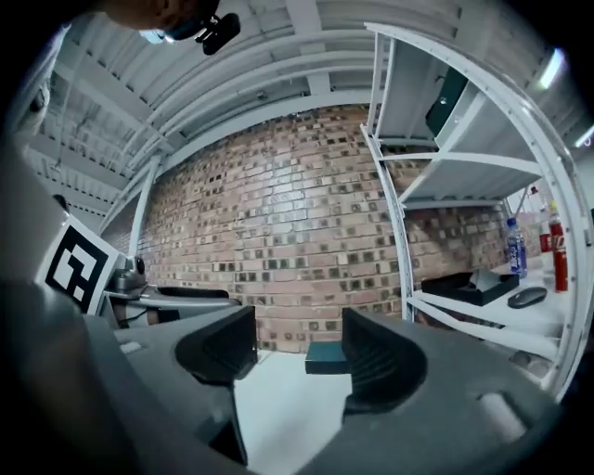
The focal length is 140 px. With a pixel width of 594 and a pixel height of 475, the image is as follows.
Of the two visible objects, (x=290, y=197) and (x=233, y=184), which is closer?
(x=290, y=197)

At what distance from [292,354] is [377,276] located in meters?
0.542

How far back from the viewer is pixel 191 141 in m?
1.195

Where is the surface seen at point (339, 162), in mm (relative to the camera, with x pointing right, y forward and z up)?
(232, 732, 424)

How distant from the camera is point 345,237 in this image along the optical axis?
2.101ft

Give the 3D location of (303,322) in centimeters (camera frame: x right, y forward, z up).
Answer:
(2.1, 59.6, -39.8)

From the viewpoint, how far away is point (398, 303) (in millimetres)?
522

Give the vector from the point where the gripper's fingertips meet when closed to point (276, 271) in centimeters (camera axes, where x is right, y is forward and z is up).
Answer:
(-10.3, 57.1, -11.7)

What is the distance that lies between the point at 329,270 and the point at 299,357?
0.435 meters

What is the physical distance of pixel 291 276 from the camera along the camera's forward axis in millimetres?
655

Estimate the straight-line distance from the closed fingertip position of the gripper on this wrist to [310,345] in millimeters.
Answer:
601

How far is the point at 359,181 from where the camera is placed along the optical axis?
682mm

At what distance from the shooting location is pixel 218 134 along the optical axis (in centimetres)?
106.5

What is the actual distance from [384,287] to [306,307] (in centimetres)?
36.7

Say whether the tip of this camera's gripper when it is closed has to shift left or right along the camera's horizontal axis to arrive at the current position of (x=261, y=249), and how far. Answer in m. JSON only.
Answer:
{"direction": "left", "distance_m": 0.188}

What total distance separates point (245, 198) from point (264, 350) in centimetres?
86.0

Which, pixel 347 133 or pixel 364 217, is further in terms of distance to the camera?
pixel 347 133

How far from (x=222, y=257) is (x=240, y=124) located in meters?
1.169

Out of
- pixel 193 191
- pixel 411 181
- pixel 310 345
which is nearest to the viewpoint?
pixel 310 345

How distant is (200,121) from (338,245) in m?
2.203

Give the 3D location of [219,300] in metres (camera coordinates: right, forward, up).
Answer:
(-0.079, 0.123, -0.063)

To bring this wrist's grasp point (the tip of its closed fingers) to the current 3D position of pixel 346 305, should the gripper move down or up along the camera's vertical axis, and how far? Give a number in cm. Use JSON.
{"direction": "down", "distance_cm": 25.4}

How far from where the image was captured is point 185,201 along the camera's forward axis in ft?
3.151

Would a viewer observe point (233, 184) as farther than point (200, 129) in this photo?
No

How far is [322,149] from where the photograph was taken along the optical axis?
77.5 centimetres

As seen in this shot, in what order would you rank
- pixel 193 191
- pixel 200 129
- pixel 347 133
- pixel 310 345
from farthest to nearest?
pixel 200 129 → pixel 193 191 → pixel 347 133 → pixel 310 345

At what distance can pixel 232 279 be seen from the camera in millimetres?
718
